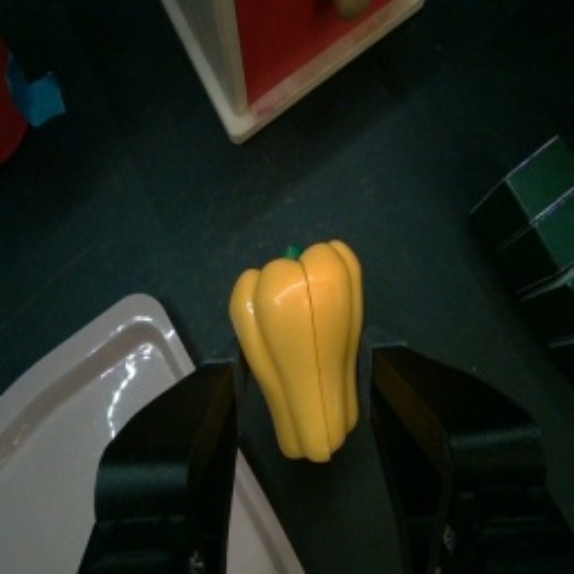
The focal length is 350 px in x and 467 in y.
**Compute the depth of the surface at (66,483) in camera coordinates.**
~17.7 centimeters

**Find the distance between the surface at (117,180) and the camera.**
~20.6 centimeters

**Depth estimate for the surface at (63,306), please.**
~19.4 centimeters

**What's the straight distance from the surface at (117,180) over to the surface at (66,483)?**
~12.6 centimeters

**Answer this for the image: the surface at (539,167) closer to the camera than the surface at (45,95)?**
yes

